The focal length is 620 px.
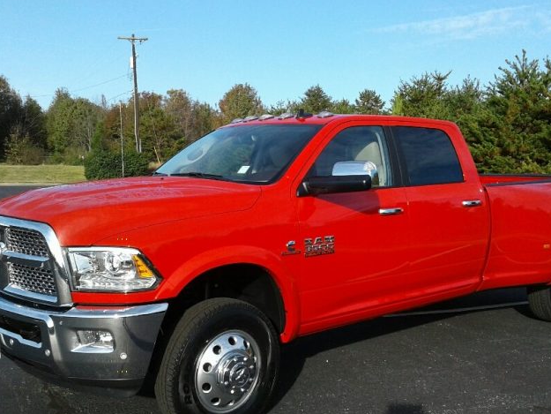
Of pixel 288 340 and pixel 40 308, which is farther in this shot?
pixel 288 340

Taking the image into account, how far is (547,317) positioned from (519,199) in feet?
4.87

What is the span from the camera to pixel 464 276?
5.16 metres

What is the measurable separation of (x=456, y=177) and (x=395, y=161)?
72 centimetres

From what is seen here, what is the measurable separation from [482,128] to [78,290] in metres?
19.2

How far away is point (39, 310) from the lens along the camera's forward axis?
3425mm

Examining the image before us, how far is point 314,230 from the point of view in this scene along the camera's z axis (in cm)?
403

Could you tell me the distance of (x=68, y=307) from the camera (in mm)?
3311

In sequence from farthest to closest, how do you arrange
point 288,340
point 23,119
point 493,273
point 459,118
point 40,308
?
point 23,119 → point 459,118 → point 493,273 → point 288,340 → point 40,308

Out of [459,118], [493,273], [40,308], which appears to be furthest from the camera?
[459,118]

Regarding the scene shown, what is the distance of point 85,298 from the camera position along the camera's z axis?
10.8ft

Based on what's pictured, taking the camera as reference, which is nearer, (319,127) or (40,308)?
(40,308)

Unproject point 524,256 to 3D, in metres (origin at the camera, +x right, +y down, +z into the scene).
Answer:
(2.26, 0.45, 5.54)

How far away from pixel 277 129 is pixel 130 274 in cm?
188

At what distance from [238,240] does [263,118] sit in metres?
1.82

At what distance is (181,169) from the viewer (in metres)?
4.78

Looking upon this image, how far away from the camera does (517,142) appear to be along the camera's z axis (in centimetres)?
1904

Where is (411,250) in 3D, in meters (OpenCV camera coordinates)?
(1.03, 0.33, 4.65)

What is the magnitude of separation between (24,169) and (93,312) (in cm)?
4640

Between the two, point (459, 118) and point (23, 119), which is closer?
point (459, 118)

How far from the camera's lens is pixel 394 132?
16.0ft

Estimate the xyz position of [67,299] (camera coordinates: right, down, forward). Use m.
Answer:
(-1.10, 0.49, 3.30)

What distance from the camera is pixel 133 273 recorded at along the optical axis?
329 centimetres
